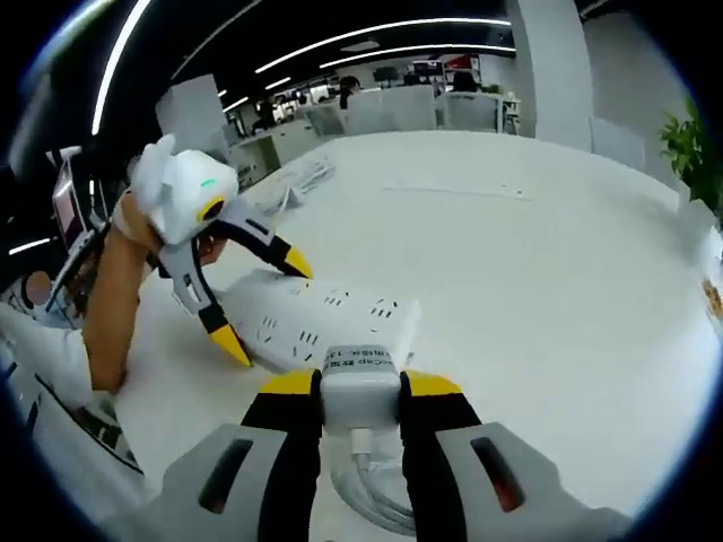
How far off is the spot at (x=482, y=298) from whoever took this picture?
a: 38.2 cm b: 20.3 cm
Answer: b: 20.3 cm
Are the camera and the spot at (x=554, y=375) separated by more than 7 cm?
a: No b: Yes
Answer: b: Yes
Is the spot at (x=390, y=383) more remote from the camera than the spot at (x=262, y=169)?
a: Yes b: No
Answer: b: No
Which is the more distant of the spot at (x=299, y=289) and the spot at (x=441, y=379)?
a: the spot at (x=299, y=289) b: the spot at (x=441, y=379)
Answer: a: the spot at (x=299, y=289)
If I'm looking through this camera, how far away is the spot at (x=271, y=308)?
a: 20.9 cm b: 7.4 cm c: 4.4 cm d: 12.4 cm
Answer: a: 20.9 cm
